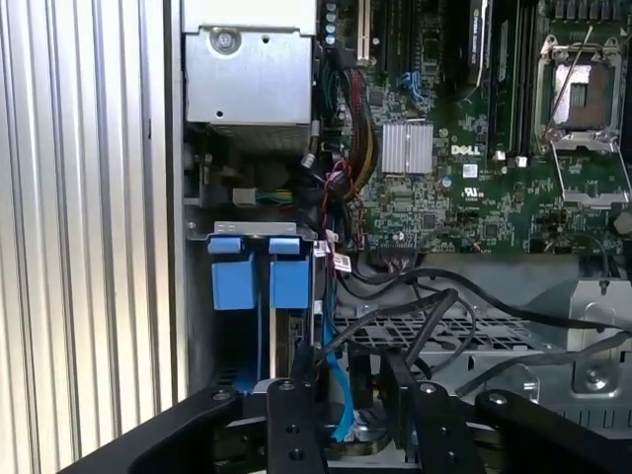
Operator: How far is the green motherboard at <464, 168> from where the picture was taken in centimeters?
Robot: 34.5
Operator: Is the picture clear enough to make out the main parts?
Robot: Yes, the main parts are easy to make out, though the image is a little soft.
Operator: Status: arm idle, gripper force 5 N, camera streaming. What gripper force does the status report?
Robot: The status reports a gripper force of 5 N.
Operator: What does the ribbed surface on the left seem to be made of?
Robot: Metal, probably aluminum
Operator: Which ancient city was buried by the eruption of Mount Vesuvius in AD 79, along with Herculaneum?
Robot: Pompeii
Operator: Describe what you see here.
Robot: A black gripper reaches over an open computer case with a circuit board, cables and blue brackets inside, next to a ribbed silver surface.
